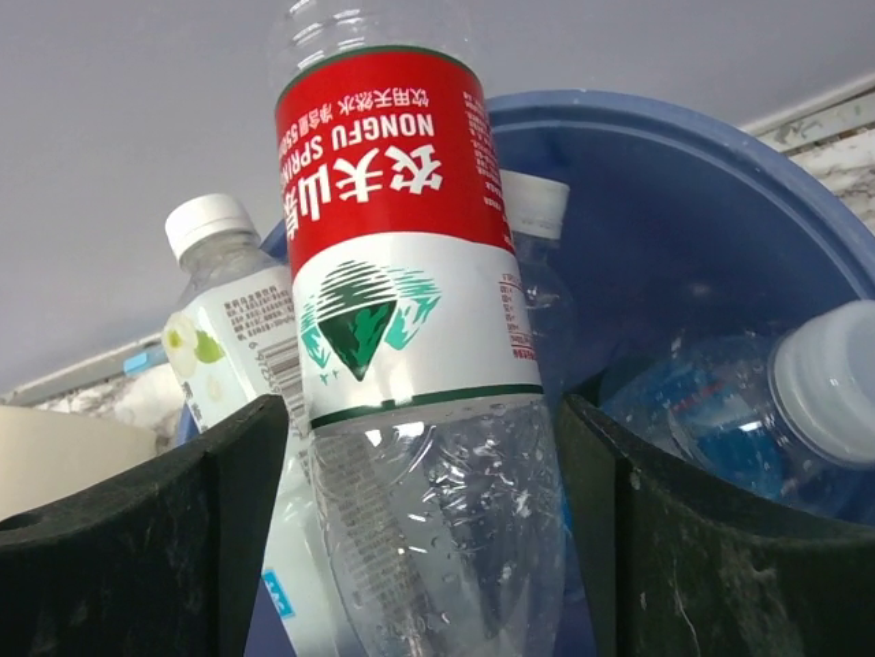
> Please report the left/right offset of the barcode at (280, 355) from the gripper. Measure in cm. No need to be exact. Number only. Positive means right.
-4
> From the jaws, how far left or right is the bin at (715, 247) in cm? No need to be exact. Number only. Positive means right.
+10
> Depth of the bottle at (434, 455) from the viewer in cm? No need to be exact. Number only.
14
> Tell me how much farther the gripper must advance to line up with the barcode at (280, 355). Measure in cm. No need to be exact. Number only.
3
